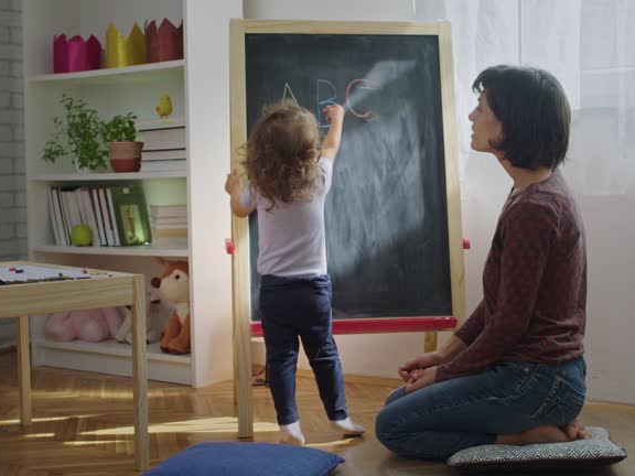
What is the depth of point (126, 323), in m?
4.20
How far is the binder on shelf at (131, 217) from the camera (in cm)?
416.0
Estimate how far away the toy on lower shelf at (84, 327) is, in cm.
427.1
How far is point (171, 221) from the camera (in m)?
4.04
